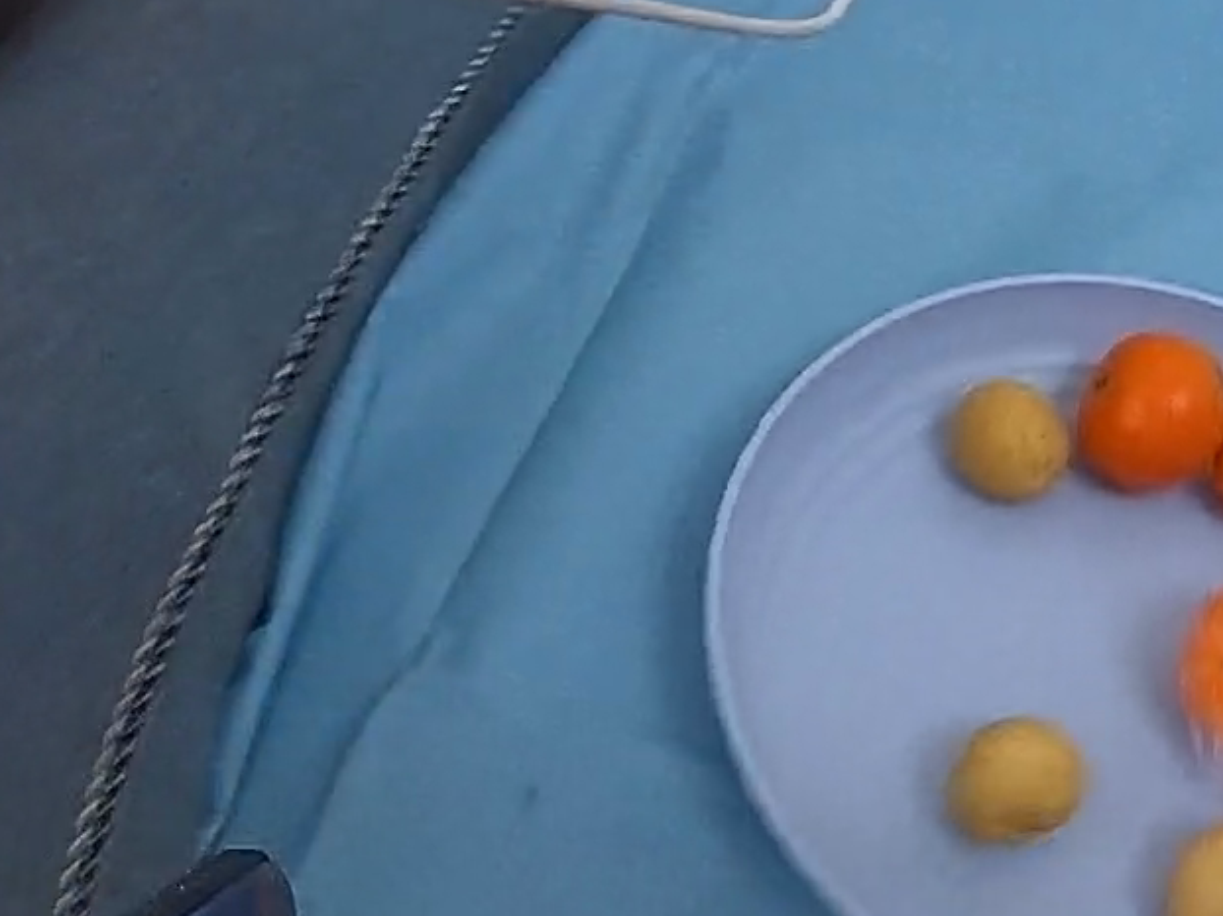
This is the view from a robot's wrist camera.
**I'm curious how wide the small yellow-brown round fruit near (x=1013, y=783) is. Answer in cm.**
About 2.7 cm

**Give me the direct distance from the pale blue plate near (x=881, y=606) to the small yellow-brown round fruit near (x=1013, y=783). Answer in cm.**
About 5.2 cm

